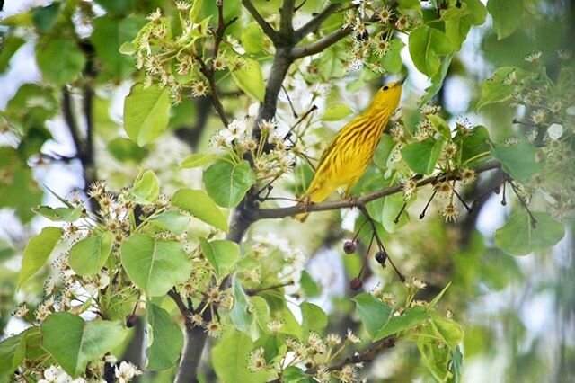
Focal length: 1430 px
- how wide would u say the green leaf at 79,340 is
Give it in centimeters. Return JSON.
- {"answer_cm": 3.8}
- How long is the tree branch at 354,202 in actual size? Give it in centimeters. Return JSON.
- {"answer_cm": 18.2}
- dist the tree branch at 354,202 to the green leaf at 79,340? Give it in centimeters. Return JSON.
- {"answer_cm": 21.4}
